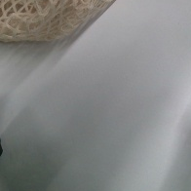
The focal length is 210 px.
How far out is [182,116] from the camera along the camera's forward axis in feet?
0.343

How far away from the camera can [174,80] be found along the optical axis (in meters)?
0.113

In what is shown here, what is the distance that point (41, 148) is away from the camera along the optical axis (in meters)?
0.097

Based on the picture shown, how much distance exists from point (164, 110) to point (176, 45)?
0.042 m

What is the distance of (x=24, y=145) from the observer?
94 millimetres

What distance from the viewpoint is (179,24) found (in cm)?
13.1

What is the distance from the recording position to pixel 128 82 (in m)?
0.112

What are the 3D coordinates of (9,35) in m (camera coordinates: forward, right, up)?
(0.106, -0.045, 0.031)

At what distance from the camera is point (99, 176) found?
0.091 metres

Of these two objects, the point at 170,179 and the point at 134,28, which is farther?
the point at 134,28

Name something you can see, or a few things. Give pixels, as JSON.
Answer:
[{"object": "mesh bag", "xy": [32, 6]}]

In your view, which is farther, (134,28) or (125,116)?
(134,28)

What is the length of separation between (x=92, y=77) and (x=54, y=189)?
57 millimetres

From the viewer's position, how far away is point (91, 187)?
8.9cm

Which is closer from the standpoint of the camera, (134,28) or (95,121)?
(95,121)

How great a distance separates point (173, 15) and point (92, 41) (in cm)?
5.4

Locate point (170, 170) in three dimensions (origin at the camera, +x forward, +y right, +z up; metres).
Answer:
(0.094, 0.032, -0.033)

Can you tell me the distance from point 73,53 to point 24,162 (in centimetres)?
6.3
